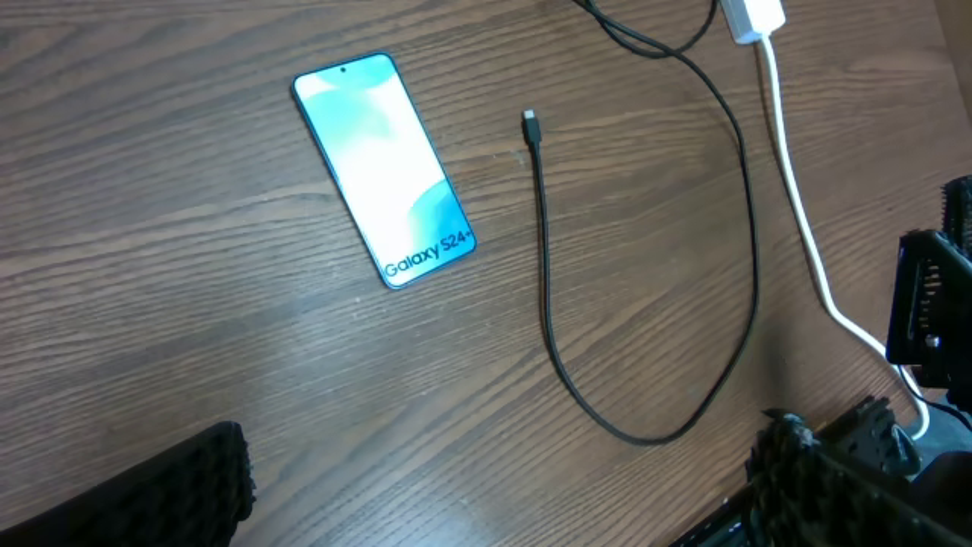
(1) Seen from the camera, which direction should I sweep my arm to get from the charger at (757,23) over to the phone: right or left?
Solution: left
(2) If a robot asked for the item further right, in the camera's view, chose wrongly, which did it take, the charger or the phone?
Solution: the phone
